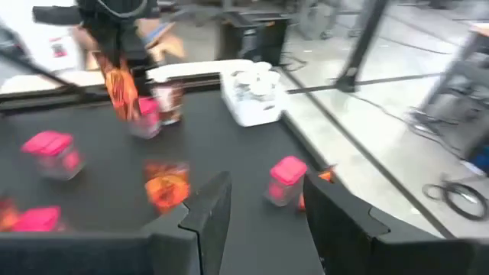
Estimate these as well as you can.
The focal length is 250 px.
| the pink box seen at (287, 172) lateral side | right |
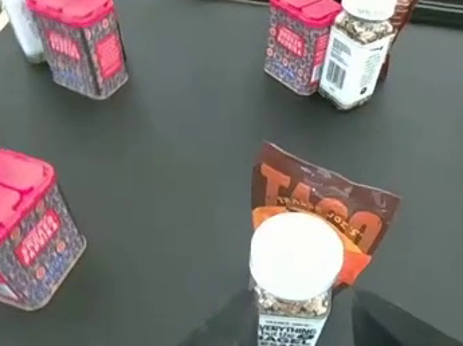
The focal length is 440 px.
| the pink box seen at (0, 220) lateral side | left |
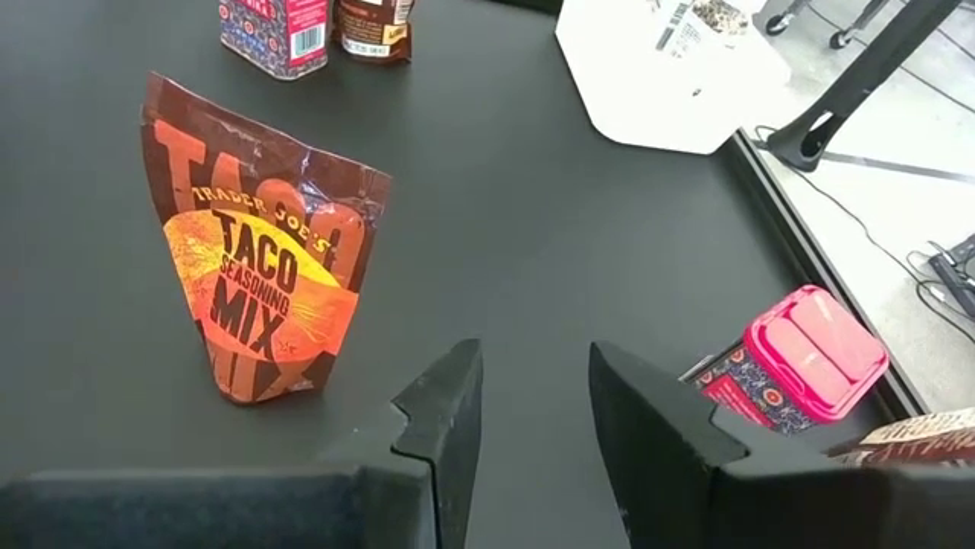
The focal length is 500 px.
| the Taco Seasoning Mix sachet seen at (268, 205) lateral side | left |
